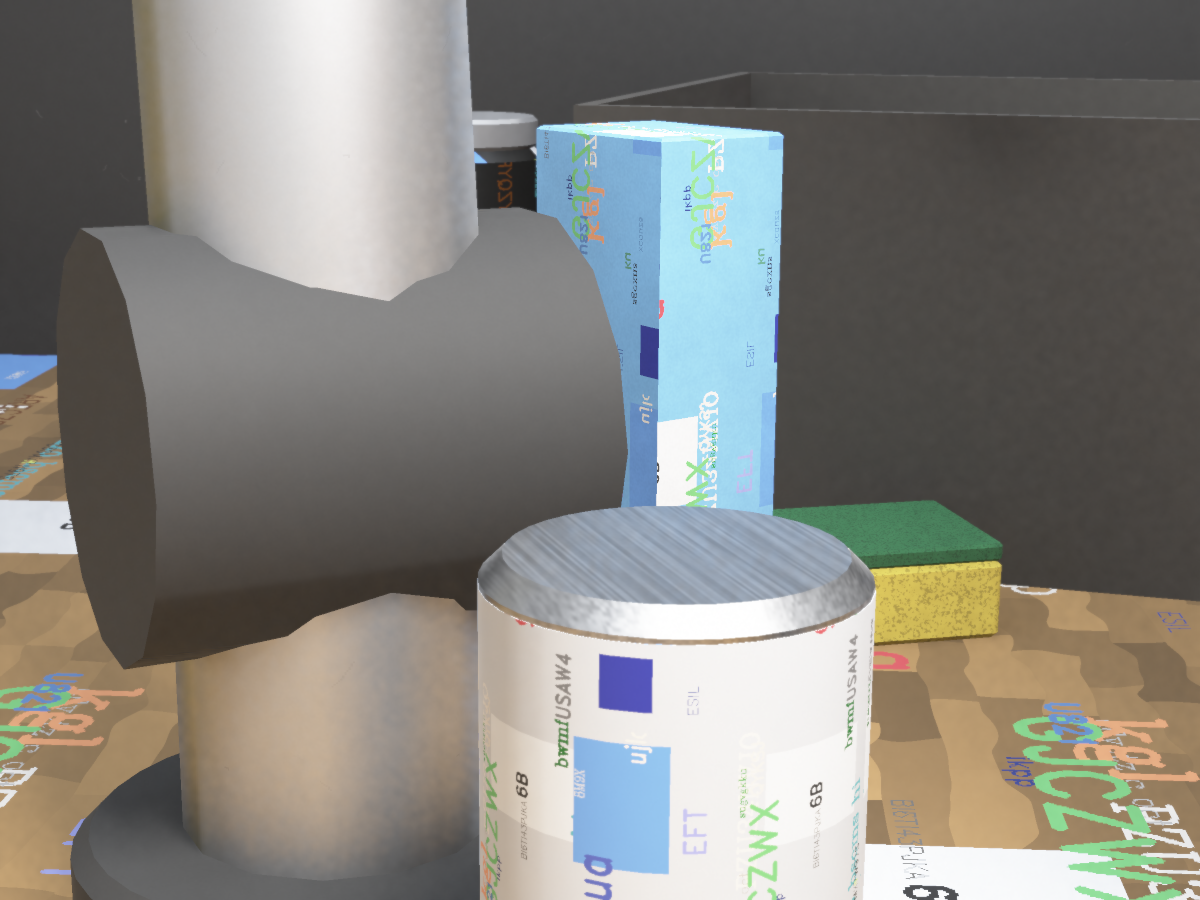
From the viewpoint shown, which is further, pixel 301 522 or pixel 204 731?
pixel 204 731

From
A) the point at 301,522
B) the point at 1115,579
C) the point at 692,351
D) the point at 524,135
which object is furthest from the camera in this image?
the point at 524,135

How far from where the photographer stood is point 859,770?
1.041ft

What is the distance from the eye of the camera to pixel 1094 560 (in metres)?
0.703

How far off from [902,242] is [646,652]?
0.429m

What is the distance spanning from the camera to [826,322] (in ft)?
2.332

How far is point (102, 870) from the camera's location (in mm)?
402

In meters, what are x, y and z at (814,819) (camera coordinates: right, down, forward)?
(0.034, 0.058, 0.307)

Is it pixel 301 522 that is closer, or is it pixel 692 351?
pixel 301 522

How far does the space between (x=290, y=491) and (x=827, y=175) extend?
0.379m

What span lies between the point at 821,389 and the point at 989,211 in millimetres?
89

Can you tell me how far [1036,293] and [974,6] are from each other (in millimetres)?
563

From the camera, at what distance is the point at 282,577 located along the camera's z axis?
0.370m

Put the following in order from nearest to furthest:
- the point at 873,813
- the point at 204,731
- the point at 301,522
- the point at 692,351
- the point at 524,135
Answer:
the point at 301,522 < the point at 204,731 < the point at 692,351 < the point at 873,813 < the point at 524,135

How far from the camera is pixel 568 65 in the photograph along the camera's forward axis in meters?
1.225

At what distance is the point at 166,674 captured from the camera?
0.616 meters

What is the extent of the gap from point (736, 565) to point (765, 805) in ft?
0.129

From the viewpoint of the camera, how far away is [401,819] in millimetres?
399

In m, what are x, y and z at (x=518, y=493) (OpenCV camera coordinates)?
(-0.016, 0.009, 0.385)

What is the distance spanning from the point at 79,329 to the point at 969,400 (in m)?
0.388

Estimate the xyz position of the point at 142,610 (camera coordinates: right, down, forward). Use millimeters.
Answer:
(-87, 31, 370)

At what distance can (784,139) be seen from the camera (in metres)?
0.700

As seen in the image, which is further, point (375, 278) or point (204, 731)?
point (204, 731)
